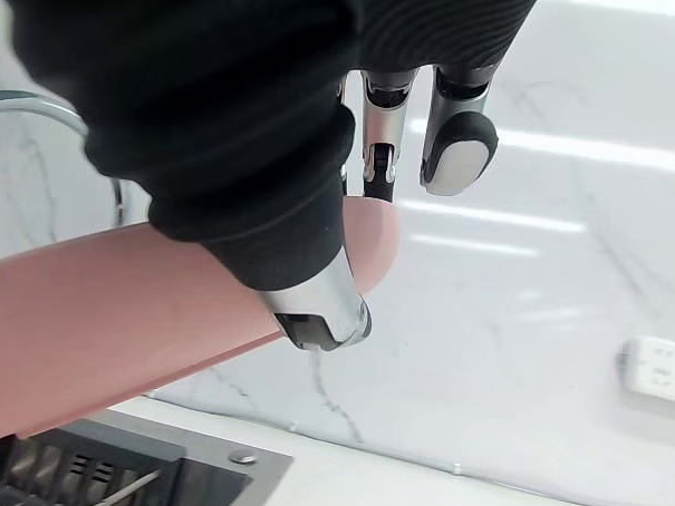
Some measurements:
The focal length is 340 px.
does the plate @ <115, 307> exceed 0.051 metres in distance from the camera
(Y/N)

Y

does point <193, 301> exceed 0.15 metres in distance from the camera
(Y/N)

N

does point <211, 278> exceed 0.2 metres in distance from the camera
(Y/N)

N

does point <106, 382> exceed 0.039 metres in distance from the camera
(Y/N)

Y

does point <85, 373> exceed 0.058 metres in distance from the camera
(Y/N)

Y

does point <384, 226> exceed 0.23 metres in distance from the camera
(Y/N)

N

